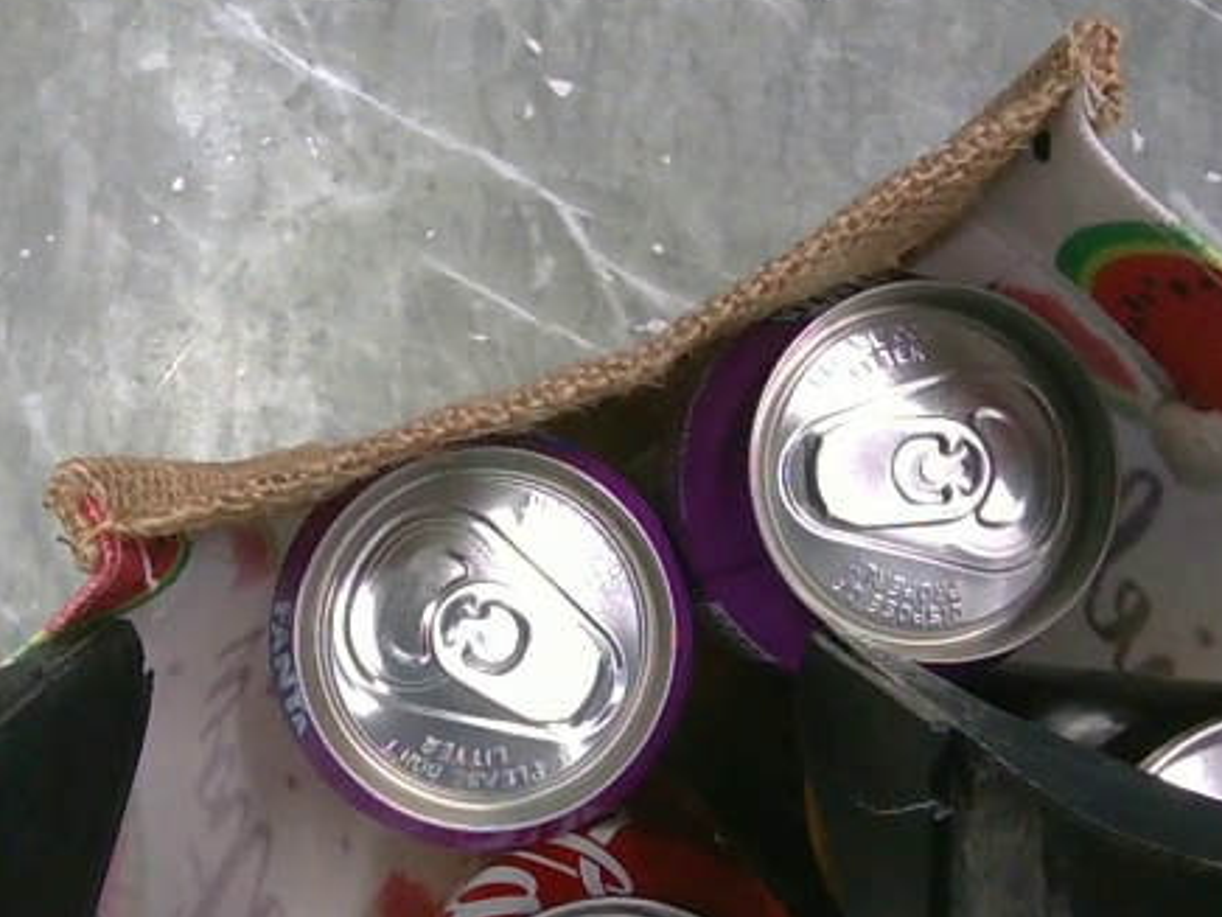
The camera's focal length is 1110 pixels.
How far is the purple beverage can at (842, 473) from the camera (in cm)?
15.7
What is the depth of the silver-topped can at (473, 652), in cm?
15.6
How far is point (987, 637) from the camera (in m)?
0.155
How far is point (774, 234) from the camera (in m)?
0.275
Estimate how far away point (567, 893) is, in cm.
15.9
